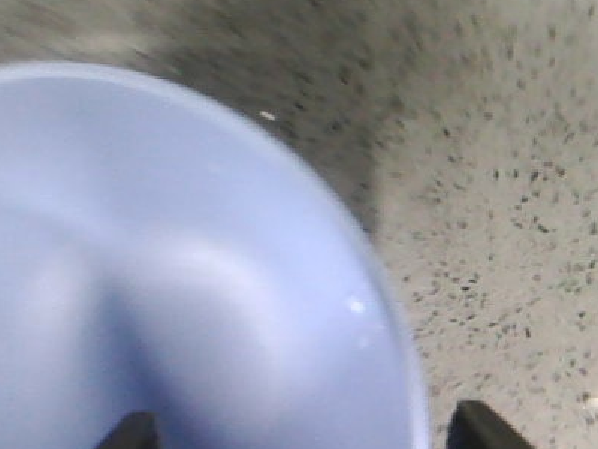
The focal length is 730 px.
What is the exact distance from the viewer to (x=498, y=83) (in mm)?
201

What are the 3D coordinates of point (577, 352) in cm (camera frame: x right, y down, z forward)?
(7.5, 3.4, 19.6)

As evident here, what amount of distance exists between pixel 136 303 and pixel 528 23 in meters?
0.133

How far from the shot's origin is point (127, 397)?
0.212 meters

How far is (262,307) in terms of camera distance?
20.0 centimetres

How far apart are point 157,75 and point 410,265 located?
3.65 inches

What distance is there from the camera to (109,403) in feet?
0.698

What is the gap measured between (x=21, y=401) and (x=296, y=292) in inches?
3.49

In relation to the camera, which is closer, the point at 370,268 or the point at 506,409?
the point at 370,268

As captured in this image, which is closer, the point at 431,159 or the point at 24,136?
the point at 24,136

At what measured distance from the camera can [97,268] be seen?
0.211 metres

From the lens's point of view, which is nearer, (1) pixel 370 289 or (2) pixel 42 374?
(1) pixel 370 289

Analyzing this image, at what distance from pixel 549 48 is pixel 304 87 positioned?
0.220ft

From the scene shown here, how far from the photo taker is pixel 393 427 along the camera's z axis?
0.475ft

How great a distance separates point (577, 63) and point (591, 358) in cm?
7.9

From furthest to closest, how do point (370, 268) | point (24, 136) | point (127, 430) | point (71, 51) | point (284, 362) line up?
point (71, 51) → point (284, 362) → point (24, 136) → point (370, 268) → point (127, 430)

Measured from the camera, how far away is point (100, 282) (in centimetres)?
21.2

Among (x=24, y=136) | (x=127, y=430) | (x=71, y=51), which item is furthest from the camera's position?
(x=71, y=51)

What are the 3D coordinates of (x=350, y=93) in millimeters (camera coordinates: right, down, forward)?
(15, -37, 209)

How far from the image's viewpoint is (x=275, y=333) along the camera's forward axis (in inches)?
7.83

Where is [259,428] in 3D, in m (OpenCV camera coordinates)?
(-0.011, 0.057, 0.201)

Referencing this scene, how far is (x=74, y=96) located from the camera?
15.3cm
